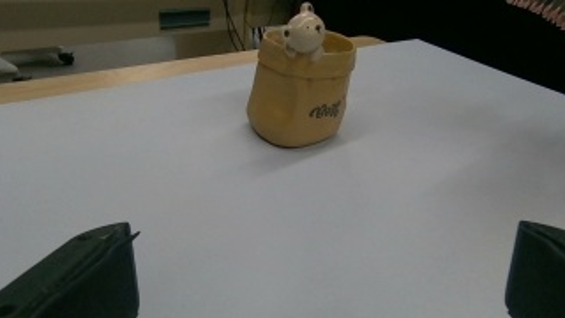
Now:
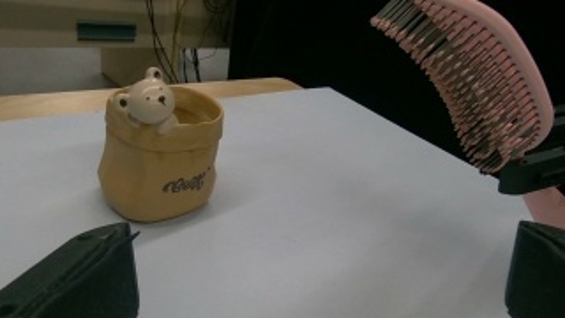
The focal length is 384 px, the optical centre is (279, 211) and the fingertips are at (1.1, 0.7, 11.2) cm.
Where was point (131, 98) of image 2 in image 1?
[293, 28]
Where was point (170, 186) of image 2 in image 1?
[315, 112]
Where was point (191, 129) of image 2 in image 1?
[335, 58]
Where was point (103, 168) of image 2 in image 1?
[253, 104]
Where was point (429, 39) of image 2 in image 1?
out of view
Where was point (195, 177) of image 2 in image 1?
[333, 104]
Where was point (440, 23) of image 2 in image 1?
out of view
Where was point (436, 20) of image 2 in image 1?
out of view
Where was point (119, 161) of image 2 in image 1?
[273, 92]
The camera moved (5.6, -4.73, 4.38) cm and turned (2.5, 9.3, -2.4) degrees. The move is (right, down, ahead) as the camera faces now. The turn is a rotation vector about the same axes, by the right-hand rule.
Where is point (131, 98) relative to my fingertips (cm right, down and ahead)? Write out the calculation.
Same point in image 1: (293, 28)
Lens distortion: small
Corrected for the turn = (293, 28) rotated by (-2.5, -9.3, 2.4) degrees = (238, 47)
Disparity in x = 238 − 131 = 107 px
Pixels from centre = 238 − 279 = -41 px
Depth = (focal length × move right − pixels from centre × move ahead) / disparity = (384 × 5.6 − (-41) × 4.38) / 107 = (2150.4 − (-179.58)) / 107 = 2329.98 / 107 = 21.8 cm
Right of the camera = (x − centre x) × depth / focal length = (131 − 279) × 21.8 / 384 = -8.4 cm
Down from the camera = (y − centre y) × depth / focal length = (98 − 211) × 21.8 / 384 = -6.4 cm
Offset = (right, down, depth) − fingertips = (-8.4, -6.4, 21.8) − (1.1, 0.7, 11.2) = (-9.5, -7.1, 10.6) cm
Between the fingers? no
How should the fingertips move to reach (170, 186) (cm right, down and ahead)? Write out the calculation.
Same point in image 1: (315, 112)
Lens distortion: small
Corrected for the turn = (315, 112) rotated by (-2.5, -9.3, 2.4) degrees = (256, 130)
Disparity in x = 256 − 170 = 86 px
Pixels from centre = 256 − 279 = -23 px
Depth = (focal length × move right − pixels from centre × move ahead) / disparity = (384 × 5.6 − (-23) × 4.38) / 86 = (2150.4 − (-100.74)) / 86 = 2251.14 / 86 = 26.2 cm
Right of the camera = (x − centre x) × depth / focal length = (170 − 279) × 26.2 / 384 = -7.4 cm
Down from the camera = (y − centre y) × depth / focal length = (186 − 211) × 26.2 / 384 = -1.7 cm
Offset = (right, down, depth) − fingertips = (-7.4, -1.7, 26.2) − (1.1, 0.7, 11.2) = (-8.5, -2.4, 15.0) cm
Between the fingers? no
